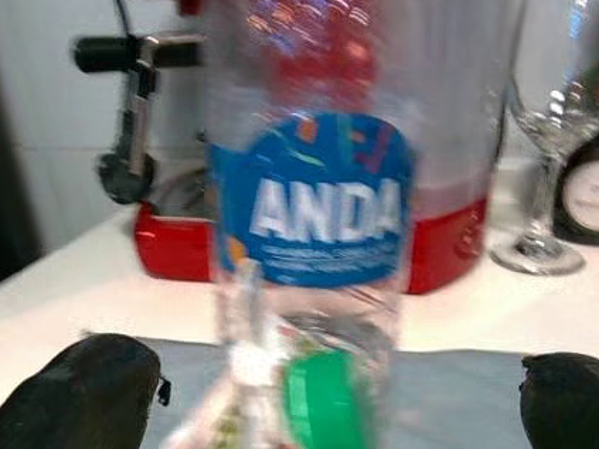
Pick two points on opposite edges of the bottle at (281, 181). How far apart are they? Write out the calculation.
Real size: about 5.3 cm
Endpoints: (211, 181), (411, 181)
Size in the image = 411 - 211 = 200 px
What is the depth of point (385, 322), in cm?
17.3
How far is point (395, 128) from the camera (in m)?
0.147
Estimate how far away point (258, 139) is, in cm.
14.1
